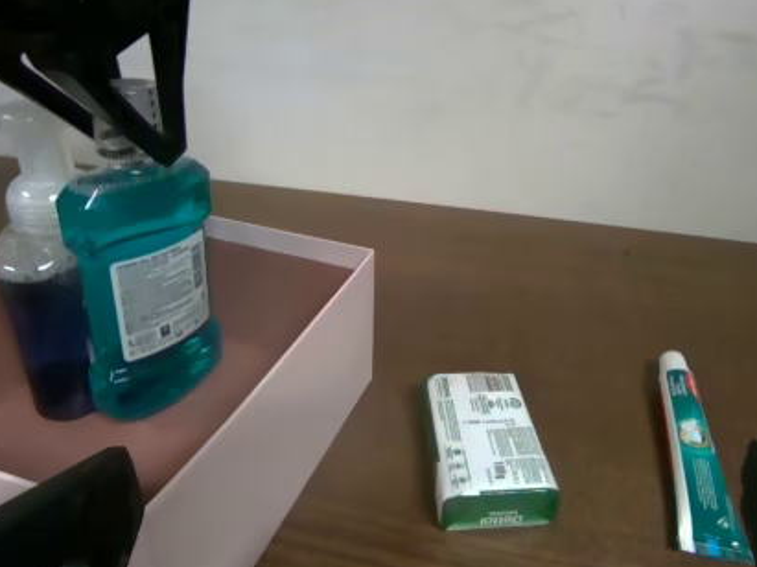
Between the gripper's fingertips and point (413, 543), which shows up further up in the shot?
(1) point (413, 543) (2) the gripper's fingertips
2
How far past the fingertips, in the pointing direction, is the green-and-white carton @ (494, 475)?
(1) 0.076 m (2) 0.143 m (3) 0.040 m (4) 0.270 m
2
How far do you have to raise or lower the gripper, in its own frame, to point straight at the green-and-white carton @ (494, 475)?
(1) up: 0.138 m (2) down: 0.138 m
2
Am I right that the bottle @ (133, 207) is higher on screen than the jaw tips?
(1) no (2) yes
2
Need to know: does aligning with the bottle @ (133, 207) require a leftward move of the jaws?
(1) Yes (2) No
1
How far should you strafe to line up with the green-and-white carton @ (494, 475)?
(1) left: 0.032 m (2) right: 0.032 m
2
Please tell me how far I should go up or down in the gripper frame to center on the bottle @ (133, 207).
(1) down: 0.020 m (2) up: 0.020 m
1
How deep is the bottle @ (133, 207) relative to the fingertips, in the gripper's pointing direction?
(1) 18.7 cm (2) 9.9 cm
1
